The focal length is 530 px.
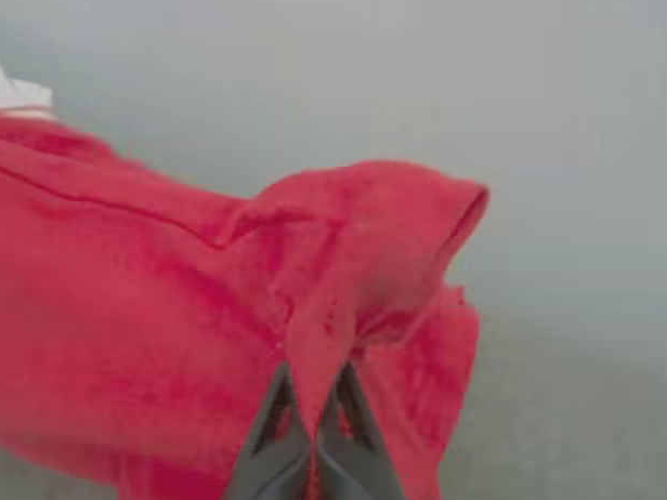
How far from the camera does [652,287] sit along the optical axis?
15.85 inches

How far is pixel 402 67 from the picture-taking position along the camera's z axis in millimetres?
339

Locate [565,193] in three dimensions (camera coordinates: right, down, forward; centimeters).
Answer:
(15.6, -3.7, 36.9)

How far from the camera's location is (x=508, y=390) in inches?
10.69

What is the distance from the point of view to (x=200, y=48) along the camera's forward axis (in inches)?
14.51

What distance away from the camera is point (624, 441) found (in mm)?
266

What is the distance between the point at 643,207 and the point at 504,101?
119 mm

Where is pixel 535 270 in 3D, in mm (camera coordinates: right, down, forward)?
(157, 17, 424)

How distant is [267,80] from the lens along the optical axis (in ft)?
1.221

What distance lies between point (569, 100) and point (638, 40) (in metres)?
0.045

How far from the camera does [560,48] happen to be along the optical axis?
30.5 centimetres

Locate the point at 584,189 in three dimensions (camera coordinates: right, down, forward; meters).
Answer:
(0.165, -0.039, 0.363)

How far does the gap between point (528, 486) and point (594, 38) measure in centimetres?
23.1

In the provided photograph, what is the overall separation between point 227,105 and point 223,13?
0.068 meters

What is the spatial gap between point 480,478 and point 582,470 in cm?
5.3

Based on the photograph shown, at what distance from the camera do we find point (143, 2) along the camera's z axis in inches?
14.10

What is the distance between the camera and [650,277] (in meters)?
0.397
